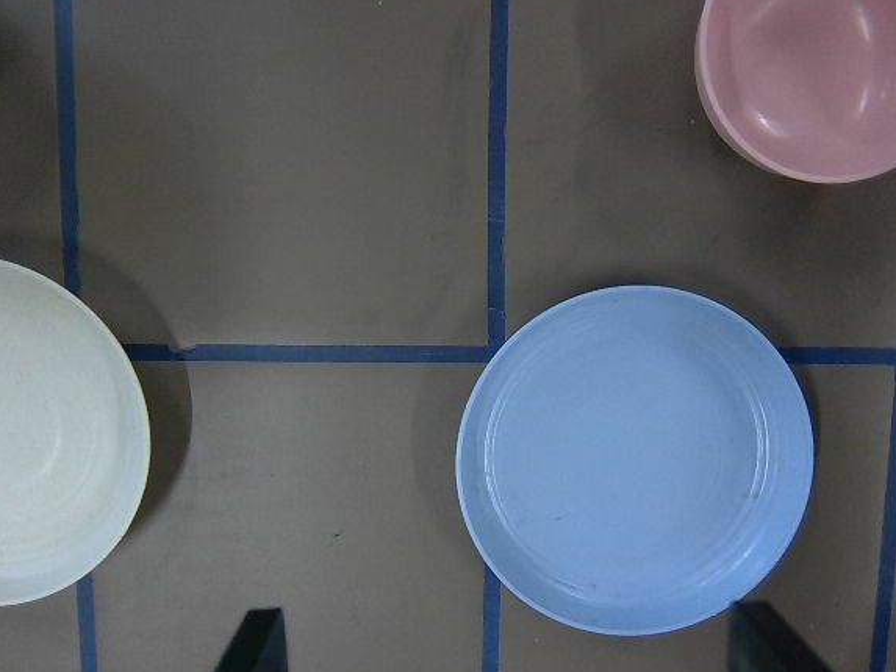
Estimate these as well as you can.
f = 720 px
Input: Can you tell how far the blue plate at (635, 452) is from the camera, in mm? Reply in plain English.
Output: Looking through the camera, the blue plate at (635, 452) is about 426 mm away.
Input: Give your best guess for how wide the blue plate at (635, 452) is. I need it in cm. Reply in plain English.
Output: From the image, the width of the blue plate at (635, 452) is estimated at 20 cm.
